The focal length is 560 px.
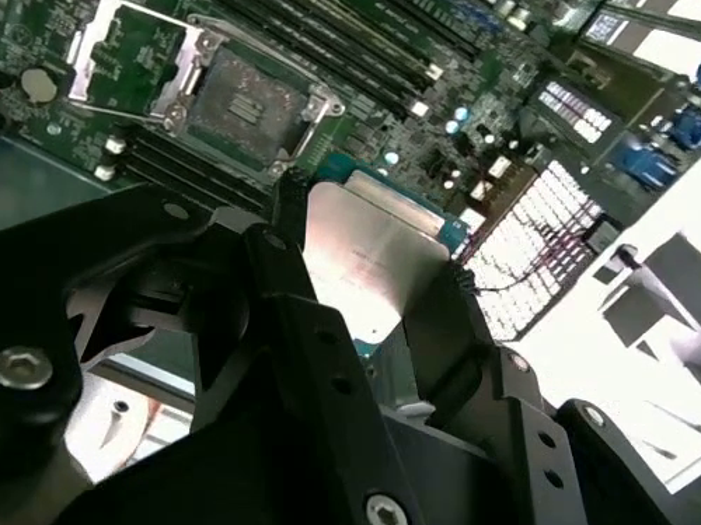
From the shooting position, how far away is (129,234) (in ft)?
0.30

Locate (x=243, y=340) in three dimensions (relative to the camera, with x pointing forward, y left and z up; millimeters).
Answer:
(94, 18, -13)

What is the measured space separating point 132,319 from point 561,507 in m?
0.08

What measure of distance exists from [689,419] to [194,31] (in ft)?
1.72

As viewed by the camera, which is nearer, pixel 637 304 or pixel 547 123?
pixel 547 123

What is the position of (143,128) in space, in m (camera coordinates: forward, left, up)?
(0.344, 0.129, 0.084)

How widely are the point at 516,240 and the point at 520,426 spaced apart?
0.23 metres

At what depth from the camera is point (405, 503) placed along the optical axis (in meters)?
0.06

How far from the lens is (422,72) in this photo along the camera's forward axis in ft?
1.08

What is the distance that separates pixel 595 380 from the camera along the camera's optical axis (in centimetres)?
48.7

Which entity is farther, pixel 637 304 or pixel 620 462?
pixel 637 304

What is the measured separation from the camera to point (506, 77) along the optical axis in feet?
1.10

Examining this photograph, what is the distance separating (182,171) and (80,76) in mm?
89

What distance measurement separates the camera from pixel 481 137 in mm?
352

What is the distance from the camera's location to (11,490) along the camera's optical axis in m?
0.06

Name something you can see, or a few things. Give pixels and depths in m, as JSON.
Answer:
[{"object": "socket", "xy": [247, 104], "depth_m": 0.338}, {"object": "cpu", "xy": [370, 254], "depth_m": 0.149}]

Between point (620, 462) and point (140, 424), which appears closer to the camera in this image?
point (620, 462)

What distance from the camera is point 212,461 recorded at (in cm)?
6.6
